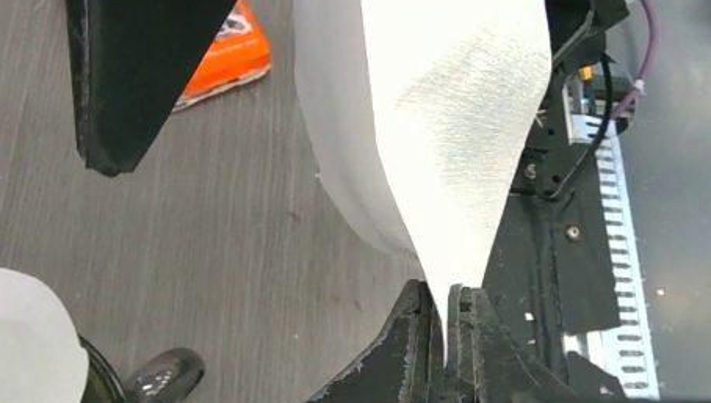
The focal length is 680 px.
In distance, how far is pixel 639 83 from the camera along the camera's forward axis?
1.760 ft

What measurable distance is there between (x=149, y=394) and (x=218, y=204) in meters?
0.156

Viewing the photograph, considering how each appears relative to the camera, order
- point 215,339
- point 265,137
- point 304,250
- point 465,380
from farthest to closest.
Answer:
point 265,137 > point 304,250 > point 215,339 > point 465,380

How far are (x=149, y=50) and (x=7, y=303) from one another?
0.101m

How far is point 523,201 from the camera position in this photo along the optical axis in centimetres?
48.4

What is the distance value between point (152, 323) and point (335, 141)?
33.6cm

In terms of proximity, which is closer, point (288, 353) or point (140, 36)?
point (140, 36)

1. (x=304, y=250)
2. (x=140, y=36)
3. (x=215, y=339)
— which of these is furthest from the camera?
(x=304, y=250)

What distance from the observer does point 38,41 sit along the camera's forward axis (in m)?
0.489

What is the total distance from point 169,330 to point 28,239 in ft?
0.326

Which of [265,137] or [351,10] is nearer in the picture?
[351,10]

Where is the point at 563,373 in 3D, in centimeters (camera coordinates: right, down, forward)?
(13.9, 11.6, 43.6)

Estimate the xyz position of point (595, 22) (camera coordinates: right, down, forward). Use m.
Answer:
(0.150, -0.112, 0.406)

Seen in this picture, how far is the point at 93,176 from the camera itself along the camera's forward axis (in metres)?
0.454

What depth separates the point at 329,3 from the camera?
111 millimetres

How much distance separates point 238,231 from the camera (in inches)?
17.80

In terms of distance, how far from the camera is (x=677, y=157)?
522 mm

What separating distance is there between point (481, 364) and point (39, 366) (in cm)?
17.5

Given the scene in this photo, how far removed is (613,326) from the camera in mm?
452

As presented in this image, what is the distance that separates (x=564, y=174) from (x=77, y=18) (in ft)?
1.283

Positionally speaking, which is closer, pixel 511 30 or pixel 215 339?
pixel 511 30

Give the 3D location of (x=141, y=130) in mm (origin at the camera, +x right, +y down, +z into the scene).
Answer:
(-54, -18, 185)

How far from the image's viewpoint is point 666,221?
0.496 meters
